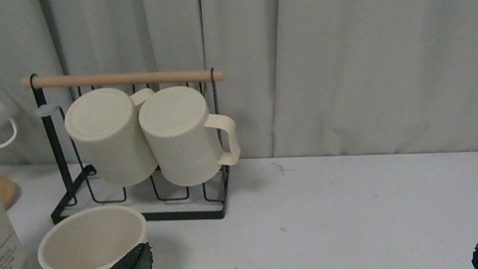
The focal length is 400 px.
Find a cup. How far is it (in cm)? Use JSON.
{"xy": [180, 127], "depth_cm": 41.5}
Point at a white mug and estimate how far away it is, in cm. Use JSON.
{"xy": [82, 246], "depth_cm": 39.2}
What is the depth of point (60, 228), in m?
0.37
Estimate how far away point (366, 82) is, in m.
0.56
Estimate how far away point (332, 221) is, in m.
0.51
